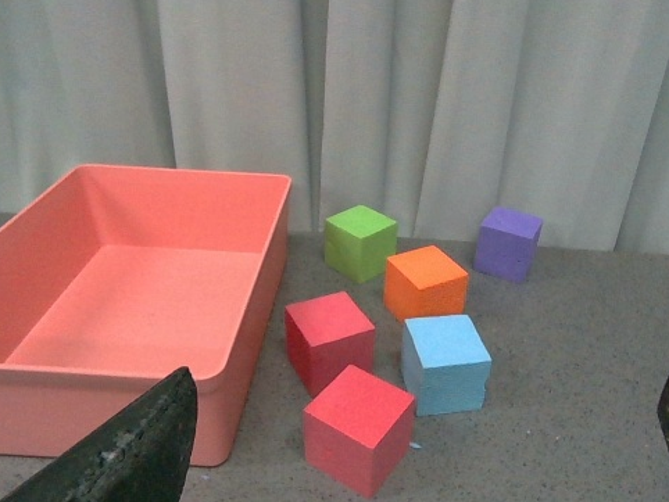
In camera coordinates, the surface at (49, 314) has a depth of 560 mm.
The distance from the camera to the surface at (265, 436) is 432 mm.
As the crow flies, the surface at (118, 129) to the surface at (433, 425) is 489 mm.
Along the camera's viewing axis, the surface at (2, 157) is 718 mm out.
